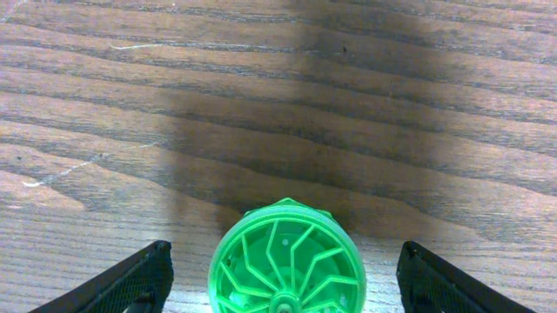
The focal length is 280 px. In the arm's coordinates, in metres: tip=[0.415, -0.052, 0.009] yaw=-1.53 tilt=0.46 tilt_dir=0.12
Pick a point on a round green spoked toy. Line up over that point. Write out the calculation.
Round green spoked toy: pixel (287, 271)
Spot straight below the gripper: (277, 257)
Offset right in the image ≈ 0.003 m
Offset up in the image ≈ 0.000 m
Image right, in the arm's axes = (cos(yaw), sin(yaw)) = (cos(-1.53), sin(-1.53)) = (0.041, -0.999)
Image up, in the arm's axes = (-sin(yaw), cos(yaw)) = (0.999, 0.041)
Move = offset right * image right + offset up * image up = 0.003 * (0.041, -0.999) + 0.000 * (0.999, 0.041) = (0.000, -0.003) m
Goal = tip + move = (0.415, -0.052) + (0.000, -0.003) = (0.415, -0.055) m
Distance to move = sqrt(0.000^2 + (-0.003)^2) = 0.003 m
Lined up before the move (within 0.02 m)? 0.003 < 0.02, so yes
